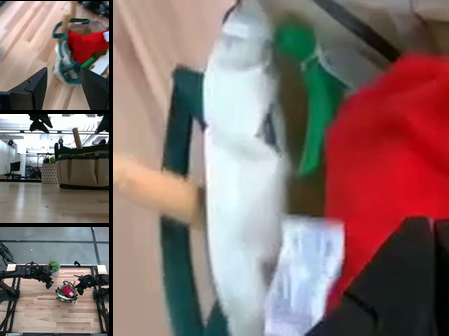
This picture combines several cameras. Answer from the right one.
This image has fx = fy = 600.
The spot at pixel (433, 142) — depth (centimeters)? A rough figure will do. approximately 20 cm
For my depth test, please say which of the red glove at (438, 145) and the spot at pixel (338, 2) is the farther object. the spot at pixel (338, 2)
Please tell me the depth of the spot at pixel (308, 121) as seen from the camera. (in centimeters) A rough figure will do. approximately 26 cm
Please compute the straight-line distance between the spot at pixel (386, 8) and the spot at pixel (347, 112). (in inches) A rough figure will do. approximately 2 in
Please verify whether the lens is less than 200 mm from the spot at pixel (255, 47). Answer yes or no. no
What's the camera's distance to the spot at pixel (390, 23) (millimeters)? approximately 237 mm
